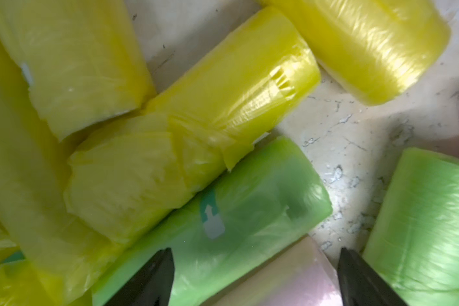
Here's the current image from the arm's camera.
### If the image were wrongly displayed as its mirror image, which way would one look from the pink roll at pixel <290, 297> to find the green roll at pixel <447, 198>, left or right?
left

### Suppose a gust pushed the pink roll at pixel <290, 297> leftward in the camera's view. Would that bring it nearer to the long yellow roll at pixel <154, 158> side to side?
yes

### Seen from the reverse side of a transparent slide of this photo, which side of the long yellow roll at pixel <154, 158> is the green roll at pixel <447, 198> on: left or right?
left

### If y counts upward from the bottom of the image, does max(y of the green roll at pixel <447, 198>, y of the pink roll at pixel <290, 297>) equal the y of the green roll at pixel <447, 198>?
yes

